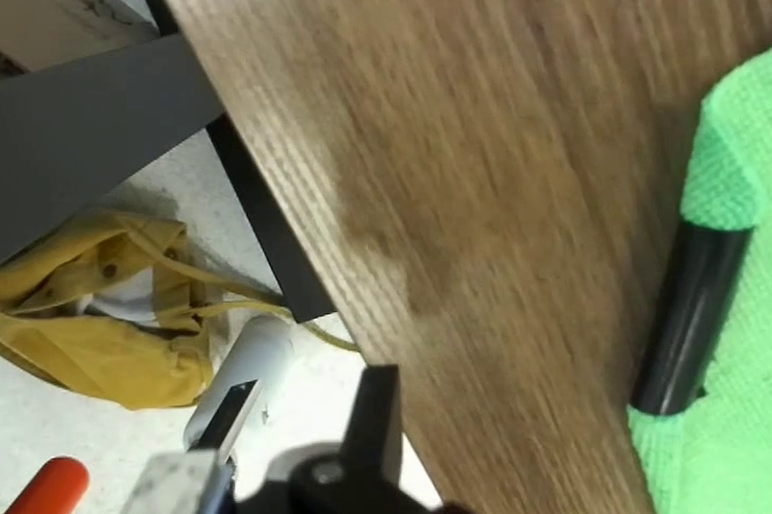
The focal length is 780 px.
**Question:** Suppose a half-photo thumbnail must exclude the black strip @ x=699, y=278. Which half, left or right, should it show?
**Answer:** Left.

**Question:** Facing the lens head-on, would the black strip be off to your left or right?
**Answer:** Left.

